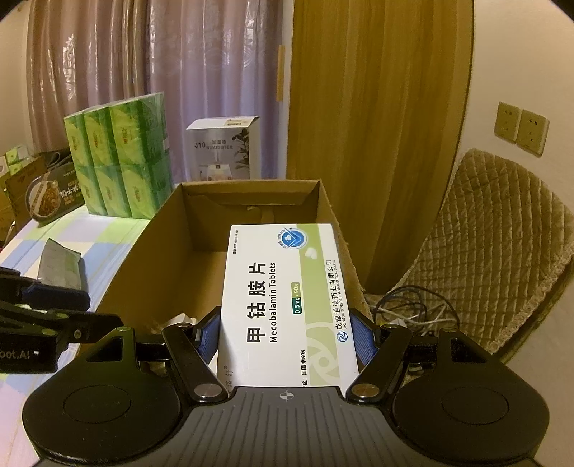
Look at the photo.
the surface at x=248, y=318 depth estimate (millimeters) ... 126
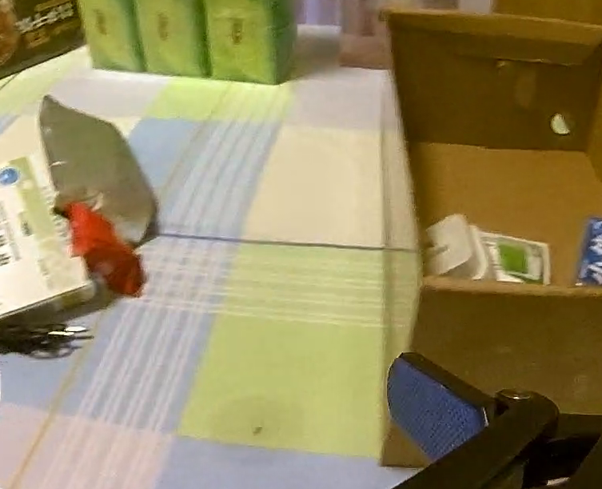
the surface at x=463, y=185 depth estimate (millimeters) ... 496
